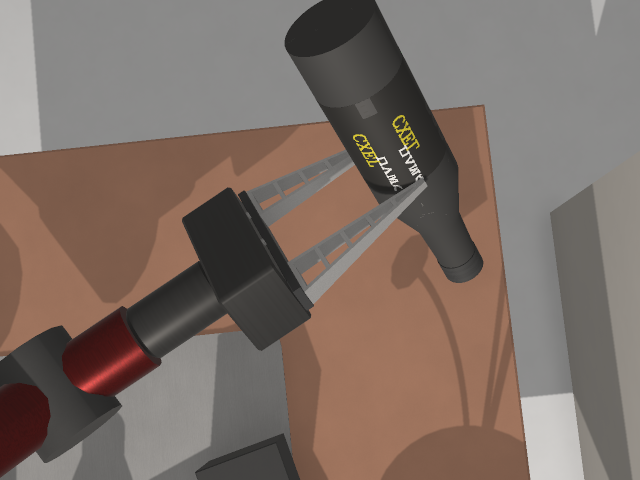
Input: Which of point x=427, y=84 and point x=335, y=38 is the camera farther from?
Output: point x=427, y=84
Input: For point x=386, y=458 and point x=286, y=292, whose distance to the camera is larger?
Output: point x=386, y=458
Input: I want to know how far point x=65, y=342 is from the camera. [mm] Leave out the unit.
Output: 639
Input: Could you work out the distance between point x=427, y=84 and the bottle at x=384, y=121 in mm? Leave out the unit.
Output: 1070
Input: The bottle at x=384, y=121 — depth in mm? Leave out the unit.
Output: 586
